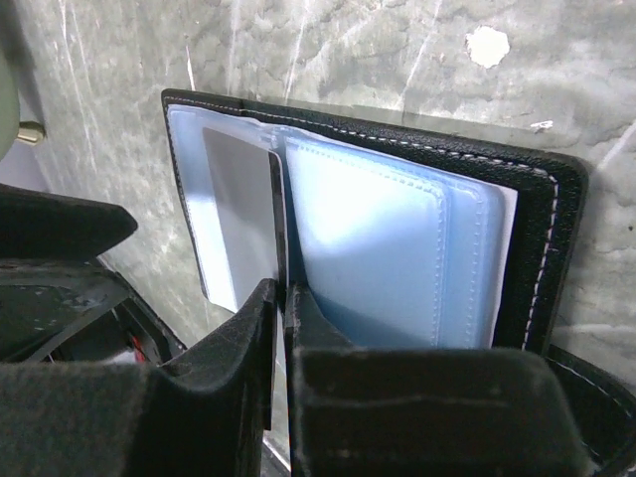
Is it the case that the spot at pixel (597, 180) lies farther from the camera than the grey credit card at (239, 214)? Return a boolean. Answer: False
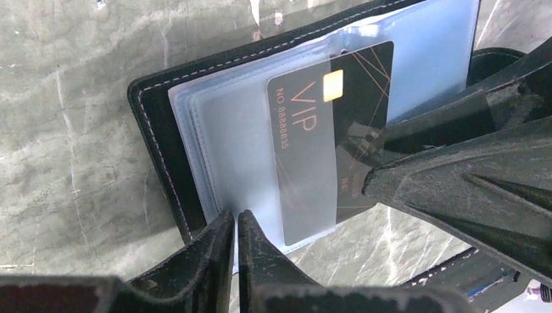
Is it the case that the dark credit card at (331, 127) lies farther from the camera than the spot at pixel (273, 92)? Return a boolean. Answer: True
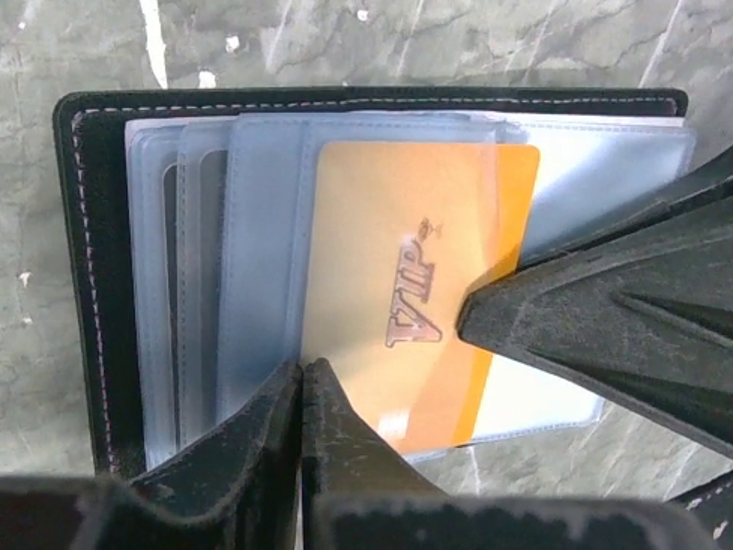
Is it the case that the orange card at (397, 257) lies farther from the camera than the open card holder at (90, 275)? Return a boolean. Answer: True
